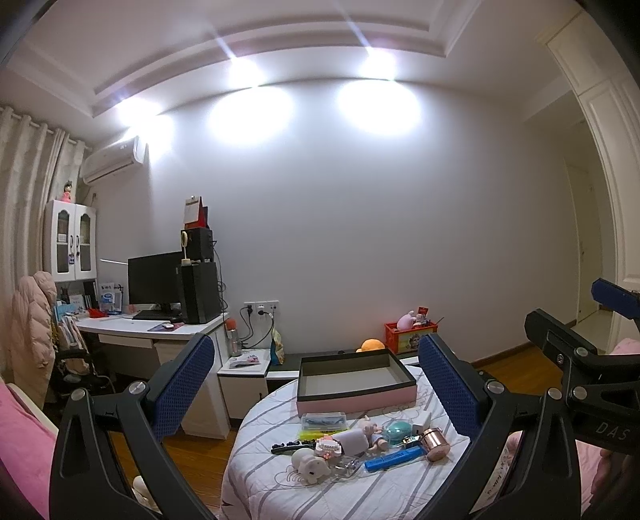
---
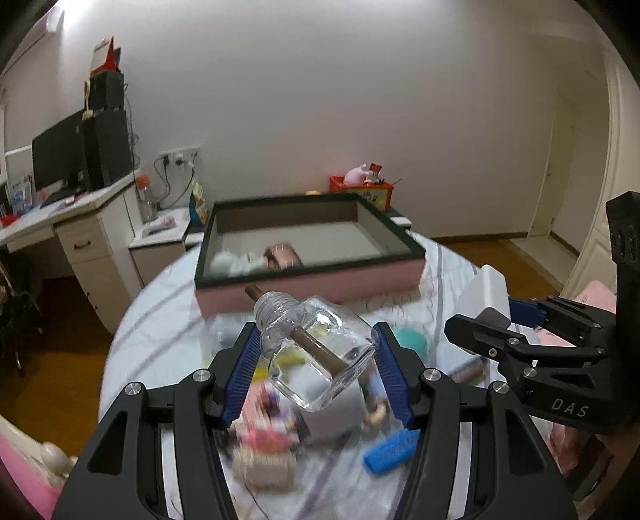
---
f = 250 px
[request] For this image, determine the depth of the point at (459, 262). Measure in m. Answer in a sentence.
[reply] Along the camera's viewing axis, the point at (459, 262) is 0.38 meters out.
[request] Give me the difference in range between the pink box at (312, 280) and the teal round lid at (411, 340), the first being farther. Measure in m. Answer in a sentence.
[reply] Along the optical axis, the pink box at (312, 280) is offset behind the teal round lid at (411, 340) by 0.05 meters.
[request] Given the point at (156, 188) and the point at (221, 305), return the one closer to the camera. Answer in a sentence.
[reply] Comparing the point at (156, 188) and the point at (221, 305), the smaller distance from the camera belongs to the point at (221, 305).
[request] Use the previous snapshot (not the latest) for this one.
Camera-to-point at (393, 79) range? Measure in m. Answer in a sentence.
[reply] From where the picture was taken, the point at (393, 79) is about 1.67 meters away.
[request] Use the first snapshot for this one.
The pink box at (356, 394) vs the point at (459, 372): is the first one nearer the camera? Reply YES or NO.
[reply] NO
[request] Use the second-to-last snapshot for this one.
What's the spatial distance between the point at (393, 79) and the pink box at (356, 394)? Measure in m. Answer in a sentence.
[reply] The actual distance between the point at (393, 79) and the pink box at (356, 394) is close to 2.35 meters.
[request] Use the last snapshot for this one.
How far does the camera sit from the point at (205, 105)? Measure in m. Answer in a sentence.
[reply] Relative to the camera, the point at (205, 105) sits at a depth of 1.01 meters.
